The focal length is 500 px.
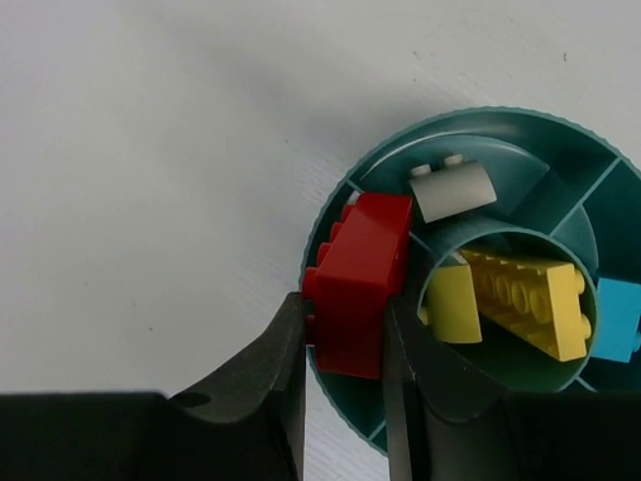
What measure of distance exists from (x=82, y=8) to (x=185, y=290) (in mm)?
170

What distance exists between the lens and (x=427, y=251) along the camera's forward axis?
18.3 cm

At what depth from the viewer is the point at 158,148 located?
29.0cm

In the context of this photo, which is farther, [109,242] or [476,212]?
[109,242]

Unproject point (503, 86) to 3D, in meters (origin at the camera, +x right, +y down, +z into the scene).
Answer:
(0.101, -0.085, 0.267)

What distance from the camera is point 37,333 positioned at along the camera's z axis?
310mm

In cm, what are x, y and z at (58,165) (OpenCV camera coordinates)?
(-15.1, -4.4, 29.7)

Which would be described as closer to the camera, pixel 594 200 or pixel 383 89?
pixel 594 200

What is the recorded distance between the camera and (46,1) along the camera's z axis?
287 mm

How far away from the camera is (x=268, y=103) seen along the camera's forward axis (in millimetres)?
281

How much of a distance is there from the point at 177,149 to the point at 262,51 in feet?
0.242

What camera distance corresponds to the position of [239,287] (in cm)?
29.4

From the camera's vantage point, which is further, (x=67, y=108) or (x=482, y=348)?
(x=67, y=108)

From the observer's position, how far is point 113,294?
11.90 inches

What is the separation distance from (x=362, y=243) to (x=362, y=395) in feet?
0.306

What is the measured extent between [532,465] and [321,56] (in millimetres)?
267

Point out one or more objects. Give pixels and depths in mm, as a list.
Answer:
- light blue lego (621, 318): 183 mm
- round teal container (498, 115): 190 mm
- red lego (357, 276): 132 mm
- white lego (451, 190): 207 mm

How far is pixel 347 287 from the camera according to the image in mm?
132
